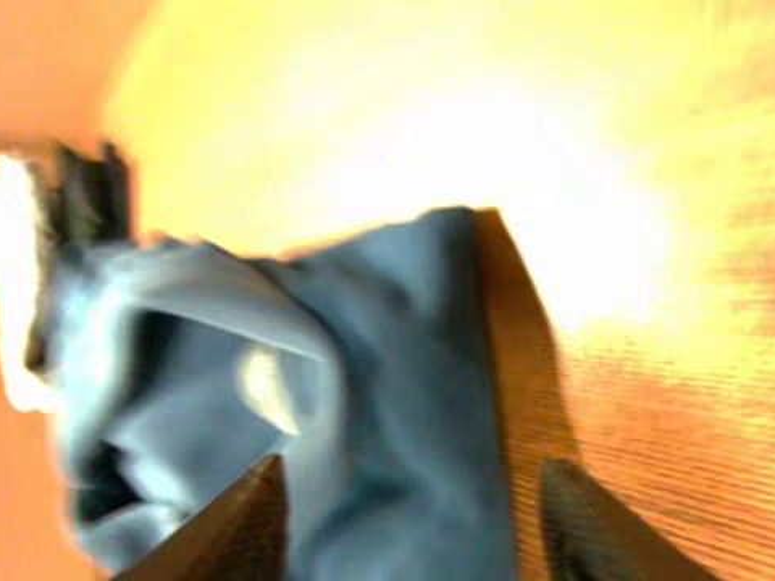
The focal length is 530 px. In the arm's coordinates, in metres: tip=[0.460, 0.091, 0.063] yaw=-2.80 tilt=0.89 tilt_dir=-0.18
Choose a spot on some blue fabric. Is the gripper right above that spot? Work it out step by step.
Blue fabric: at (360, 312)
Spot straight below the gripper: (619, 410)
Gap right in the image ~ -0.064 m
Gap up in the image ~ 0.026 m
Image right, in the arm's axes = (cos(yaw), sin(yaw)) = (cos(-2.80), sin(-2.80)) = (-0.942, -0.335)
Image up, in the arm's axes = (-sin(yaw), cos(yaw)) = (0.335, -0.942)
Move = gap right * image right + gap up * image up = -0.064 * (-0.942, -0.335) + 0.026 * (0.335, -0.942) = (0.069, -0.003) m
Goal = tip + move = (0.460, 0.091) + (0.069, -0.003) = (0.529, 0.088) m
Distance to move = sqrt(0.069**2 + (-0.003)**2) = 0.069 m
Lined up (within 0.02 m)? 0.069 >= 0.02, so no
